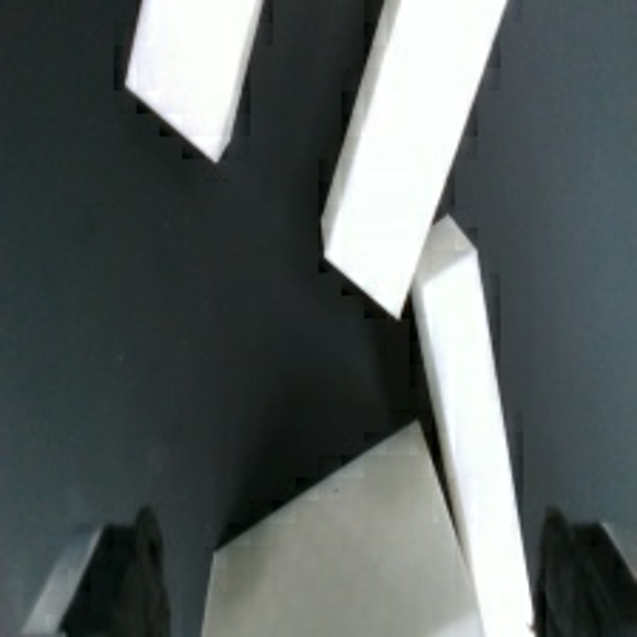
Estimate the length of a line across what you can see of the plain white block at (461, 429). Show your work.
Real size ~ 2.3 cm
Opposite edges: (440, 433), (501, 423)
Size in pixels = sqrt((501 - 440)**2 + (433 - 423)**2) = 62 px
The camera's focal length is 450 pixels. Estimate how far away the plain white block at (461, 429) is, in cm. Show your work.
Depth = focal length * real size / size in pixels = 450 * 2.3 / 62 = 16.7 cm
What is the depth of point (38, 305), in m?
0.185
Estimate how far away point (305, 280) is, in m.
0.189
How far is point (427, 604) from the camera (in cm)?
14.4
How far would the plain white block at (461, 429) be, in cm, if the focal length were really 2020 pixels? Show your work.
Depth = focal length * real size / size in pixels = 2020 * 2.3 / 62 = 74.9 cm
